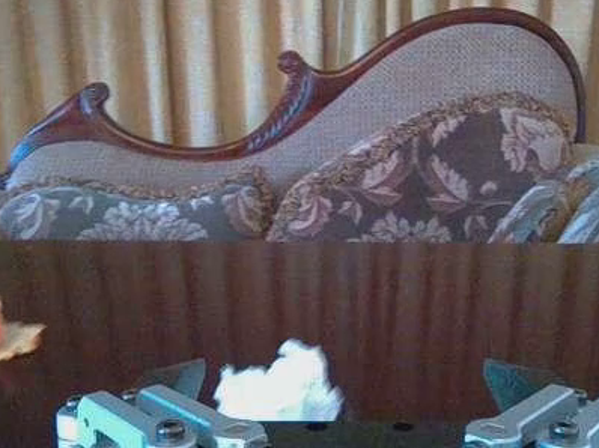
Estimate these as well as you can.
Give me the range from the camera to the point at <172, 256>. Maybe 0.48 m.
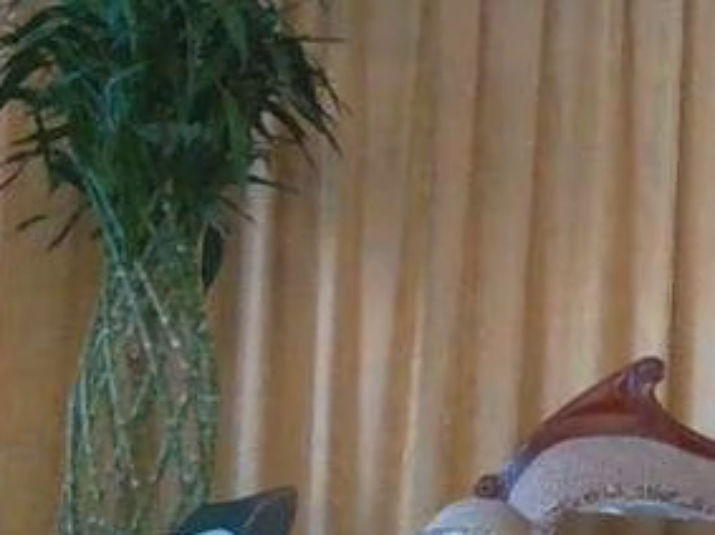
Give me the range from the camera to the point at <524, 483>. Maybe 1.94 m.
